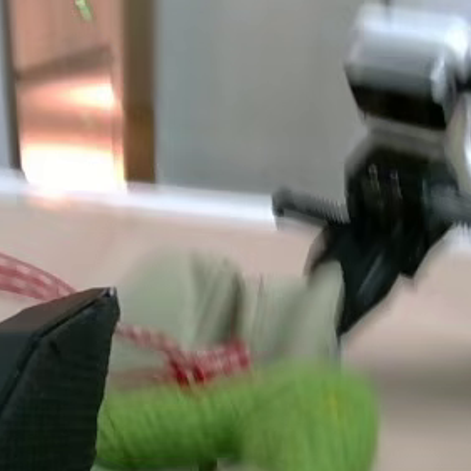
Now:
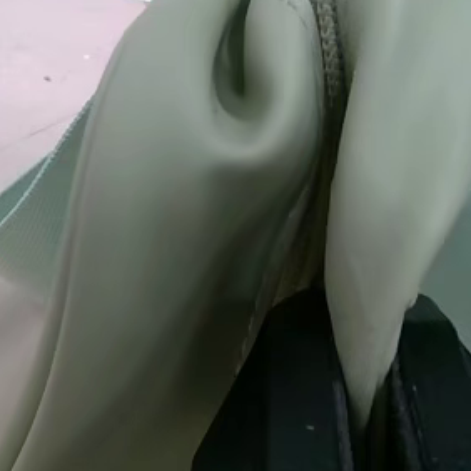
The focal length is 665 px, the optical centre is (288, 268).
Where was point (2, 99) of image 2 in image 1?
out of view
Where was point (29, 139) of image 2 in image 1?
out of view
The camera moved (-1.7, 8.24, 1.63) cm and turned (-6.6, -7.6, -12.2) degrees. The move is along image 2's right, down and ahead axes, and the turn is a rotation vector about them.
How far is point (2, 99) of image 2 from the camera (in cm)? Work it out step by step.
Match in image 1: out of view, so can't triangulate
Depth by eye: about 42.8 cm
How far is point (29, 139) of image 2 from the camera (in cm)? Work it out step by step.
Match in image 1: out of view, so can't triangulate
Depth by eye: about 38.7 cm
